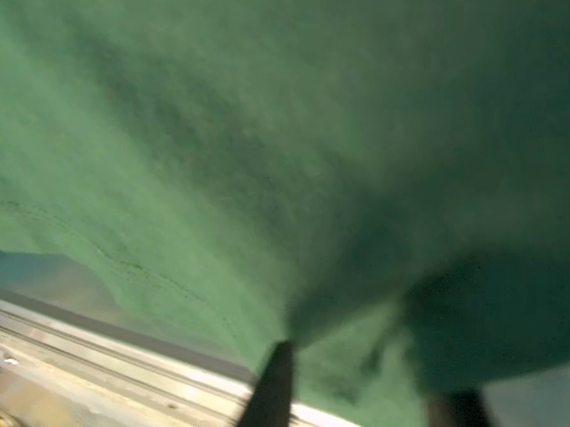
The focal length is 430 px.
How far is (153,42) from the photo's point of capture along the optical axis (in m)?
0.06

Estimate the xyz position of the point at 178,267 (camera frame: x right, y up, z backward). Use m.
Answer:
(-0.027, -0.012, -0.122)

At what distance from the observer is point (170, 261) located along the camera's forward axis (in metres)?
0.12

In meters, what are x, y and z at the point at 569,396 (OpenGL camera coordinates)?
(0.067, -0.039, -0.102)

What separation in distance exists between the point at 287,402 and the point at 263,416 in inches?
0.43

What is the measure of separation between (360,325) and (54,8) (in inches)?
3.22

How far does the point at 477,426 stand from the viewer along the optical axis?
0.236 ft

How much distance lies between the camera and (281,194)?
0.08m

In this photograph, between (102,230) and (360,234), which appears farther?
(102,230)

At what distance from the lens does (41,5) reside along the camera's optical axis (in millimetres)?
68

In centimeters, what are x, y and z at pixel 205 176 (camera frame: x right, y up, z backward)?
(-1.4, 0.7, -8.4)

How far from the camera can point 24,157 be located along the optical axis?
0.11 metres

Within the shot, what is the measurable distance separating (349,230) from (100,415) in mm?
377

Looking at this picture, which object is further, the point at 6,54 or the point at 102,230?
the point at 102,230

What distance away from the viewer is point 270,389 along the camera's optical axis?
3.29 inches

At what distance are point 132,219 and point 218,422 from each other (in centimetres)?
17.4

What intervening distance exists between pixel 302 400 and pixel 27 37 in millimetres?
115

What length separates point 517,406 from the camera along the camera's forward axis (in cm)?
11.6

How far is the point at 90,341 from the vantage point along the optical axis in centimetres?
26.3

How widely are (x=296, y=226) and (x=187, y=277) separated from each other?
0.05 meters
